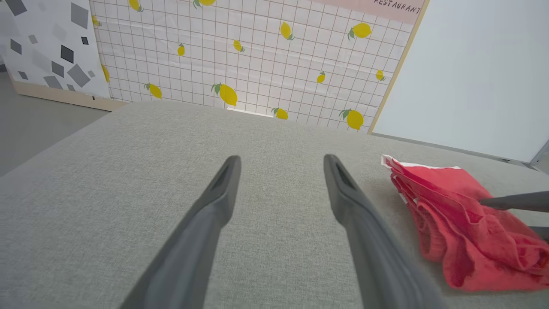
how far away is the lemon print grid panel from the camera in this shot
839 millimetres
